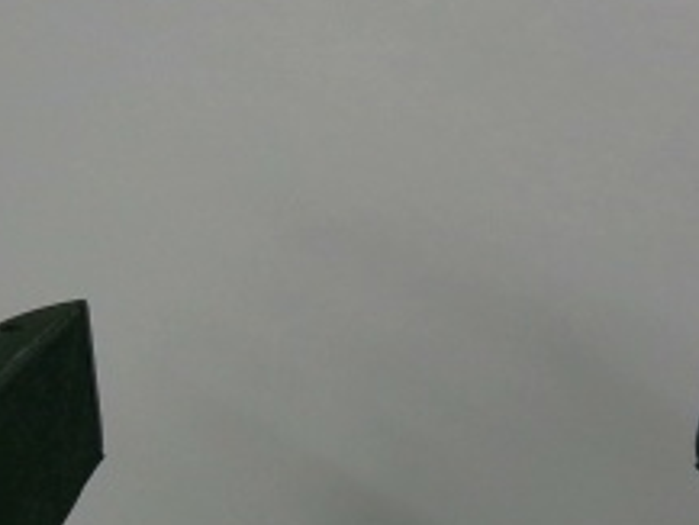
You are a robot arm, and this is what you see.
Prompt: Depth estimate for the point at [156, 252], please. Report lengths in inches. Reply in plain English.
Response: From where the picture was taken, the point at [156, 252] is about 7.3 in away.

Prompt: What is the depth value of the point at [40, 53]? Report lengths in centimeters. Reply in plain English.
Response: In this image, the depth of the point at [40, 53] is roughly 24.0 cm.

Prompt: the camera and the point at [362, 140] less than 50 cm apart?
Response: yes

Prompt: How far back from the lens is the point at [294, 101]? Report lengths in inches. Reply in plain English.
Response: The point at [294, 101] sits 9.2 in from the camera.

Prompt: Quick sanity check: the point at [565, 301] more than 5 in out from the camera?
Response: yes

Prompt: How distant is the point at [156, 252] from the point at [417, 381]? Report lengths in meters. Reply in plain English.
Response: The point at [417, 381] and the point at [156, 252] are 0.077 m apart.

